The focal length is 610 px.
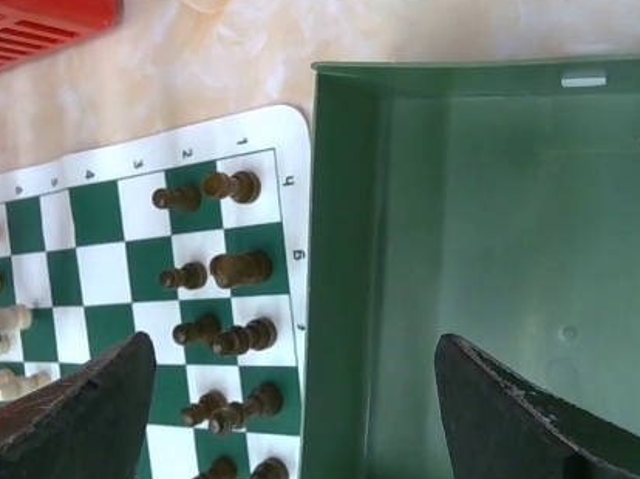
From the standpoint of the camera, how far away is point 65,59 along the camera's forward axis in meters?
0.379

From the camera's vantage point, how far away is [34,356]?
1.329 ft

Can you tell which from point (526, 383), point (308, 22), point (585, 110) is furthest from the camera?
point (308, 22)

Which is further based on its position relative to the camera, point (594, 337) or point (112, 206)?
point (112, 206)

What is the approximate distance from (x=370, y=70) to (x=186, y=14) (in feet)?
0.514

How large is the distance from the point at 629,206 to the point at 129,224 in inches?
10.36

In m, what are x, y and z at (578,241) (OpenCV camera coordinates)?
(0.104, 0.001, 0.243)

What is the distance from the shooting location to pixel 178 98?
1.108 ft

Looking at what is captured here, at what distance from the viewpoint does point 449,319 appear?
26.9 centimetres

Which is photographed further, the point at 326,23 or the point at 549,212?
the point at 326,23

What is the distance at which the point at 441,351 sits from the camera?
14.3 centimetres

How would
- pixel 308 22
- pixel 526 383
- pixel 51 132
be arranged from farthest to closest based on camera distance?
1. pixel 51 132
2. pixel 308 22
3. pixel 526 383

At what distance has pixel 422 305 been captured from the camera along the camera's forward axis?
27.5cm

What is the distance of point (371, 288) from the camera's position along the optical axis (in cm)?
28.4

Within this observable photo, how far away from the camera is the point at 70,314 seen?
0.385 metres

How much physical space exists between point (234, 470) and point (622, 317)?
0.694 ft

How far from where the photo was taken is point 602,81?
0.207 metres

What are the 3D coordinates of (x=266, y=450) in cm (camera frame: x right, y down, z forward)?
(-2.8, 11.3, 31.8)

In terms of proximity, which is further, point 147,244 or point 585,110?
point 147,244

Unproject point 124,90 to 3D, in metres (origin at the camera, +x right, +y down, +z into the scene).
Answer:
(-0.115, -0.087, 0.356)

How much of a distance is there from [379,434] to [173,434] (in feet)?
0.431

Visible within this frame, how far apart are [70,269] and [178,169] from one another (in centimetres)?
10.9

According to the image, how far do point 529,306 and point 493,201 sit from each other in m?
0.047
